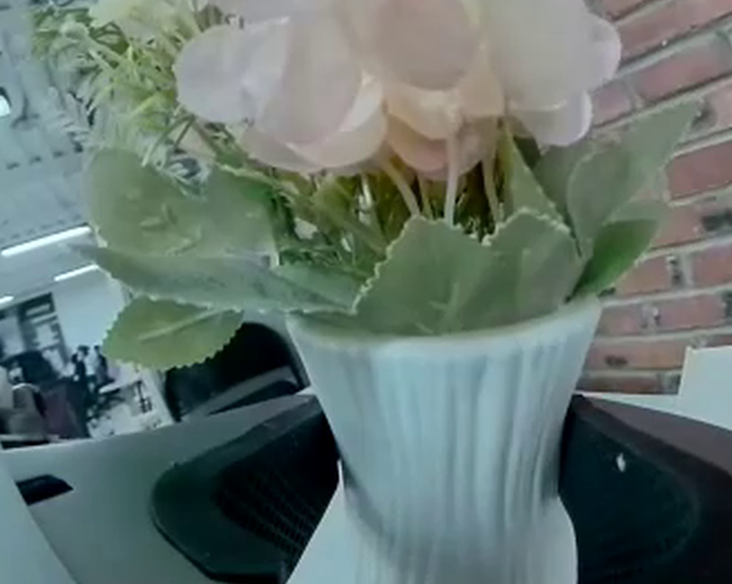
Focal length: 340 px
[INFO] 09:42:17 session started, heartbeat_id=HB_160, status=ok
How far is the spot at 704,1 from me, looking through this camera?
The camera is 15.8 centimetres from the spot at 704,1.
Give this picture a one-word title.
Bouquet
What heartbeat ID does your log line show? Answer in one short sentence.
The heartbeat ID is HB_160.
If I'm looking through this camera, how far away is the white ribbed vase near 436,493?
Maybe 6.9 centimetres.
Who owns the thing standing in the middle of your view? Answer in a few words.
Can't tell from the photo.
Please identify which of the spot at 376,417 and the spot at 699,275 is nearest the camera.
It's the spot at 376,417.
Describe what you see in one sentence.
A white ribbed vase holds pale pink flowers and green leaves, with dark chair-like shapes and a red brick wall behind it.
